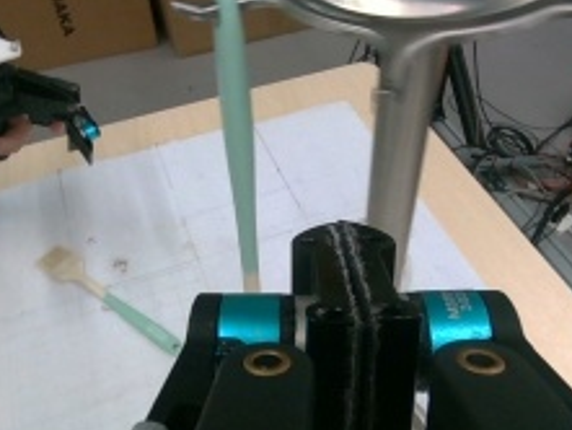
Tell me how far it is between pixel (22, 270) and pixel (296, 172).
A. 10.4 cm
B. 18.3 cm
C. 32.2 cm
C
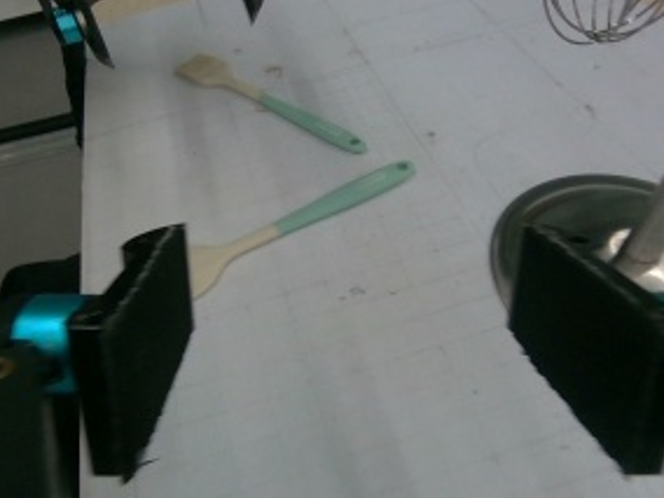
Tell me how far it is between pixel (588, 132) and pixel (503, 185).
A. 27.9 cm
B. 15.2 cm
C. 4.5 cm
D. 8.3 cm
D
